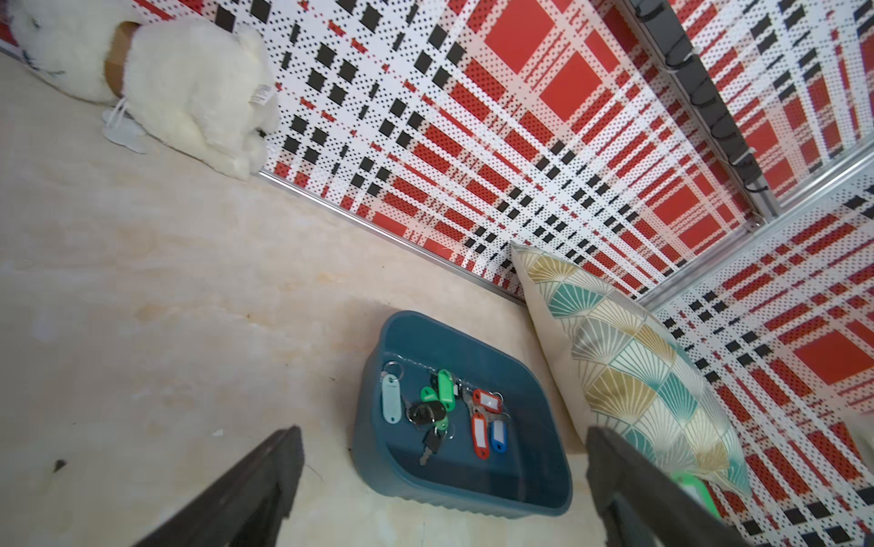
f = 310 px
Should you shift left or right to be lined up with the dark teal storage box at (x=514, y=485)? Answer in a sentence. With respect to the fingers, the dark teal storage box at (x=514, y=485) is located on the right.
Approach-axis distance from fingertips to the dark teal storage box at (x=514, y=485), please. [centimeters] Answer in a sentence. In the pointing direction, the distance still to close between the jaws and the dark teal storage box at (x=514, y=485) is 15.4 cm.
